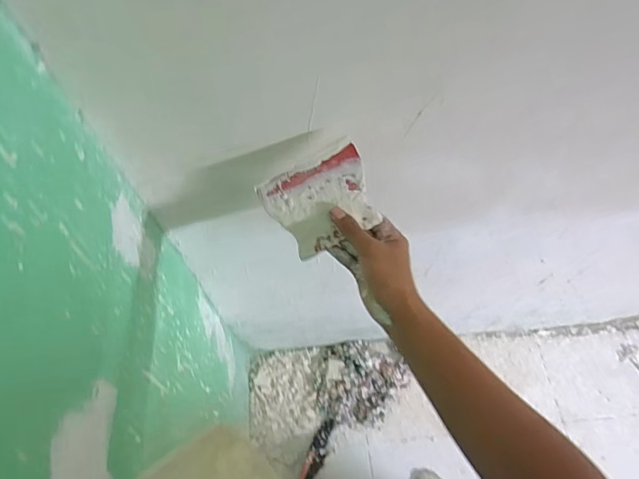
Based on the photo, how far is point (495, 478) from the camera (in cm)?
35.6

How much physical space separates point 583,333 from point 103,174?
1538 millimetres

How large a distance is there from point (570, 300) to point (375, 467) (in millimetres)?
740

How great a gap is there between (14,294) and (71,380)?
0.357 feet

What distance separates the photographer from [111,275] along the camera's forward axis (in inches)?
19.37

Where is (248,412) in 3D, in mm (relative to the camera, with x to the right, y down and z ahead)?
(-218, 534, 1339)

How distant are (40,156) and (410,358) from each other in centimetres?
37.8

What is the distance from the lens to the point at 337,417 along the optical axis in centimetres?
133.3

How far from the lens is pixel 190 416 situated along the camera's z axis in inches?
29.79

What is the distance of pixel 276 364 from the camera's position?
55.58 inches

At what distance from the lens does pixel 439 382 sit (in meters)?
0.390

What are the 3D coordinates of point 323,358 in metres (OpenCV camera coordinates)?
(0.015, 0.388, 1.412)

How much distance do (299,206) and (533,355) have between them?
125.6 cm

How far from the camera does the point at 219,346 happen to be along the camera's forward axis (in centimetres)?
102.0

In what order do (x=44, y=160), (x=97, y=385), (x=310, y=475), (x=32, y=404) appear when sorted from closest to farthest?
(x=32, y=404) < (x=44, y=160) < (x=97, y=385) < (x=310, y=475)

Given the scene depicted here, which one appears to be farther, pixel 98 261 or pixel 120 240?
pixel 120 240

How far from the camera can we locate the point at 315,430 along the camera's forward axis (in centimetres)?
133.8

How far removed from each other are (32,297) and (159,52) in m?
0.343

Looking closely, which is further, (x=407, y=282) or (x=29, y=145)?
(x=407, y=282)

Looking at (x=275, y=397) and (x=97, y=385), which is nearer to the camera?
(x=97, y=385)

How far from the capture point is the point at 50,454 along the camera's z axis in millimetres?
353

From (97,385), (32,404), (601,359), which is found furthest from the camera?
(601,359)

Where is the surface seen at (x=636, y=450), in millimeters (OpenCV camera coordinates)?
(955, 635, 1306)
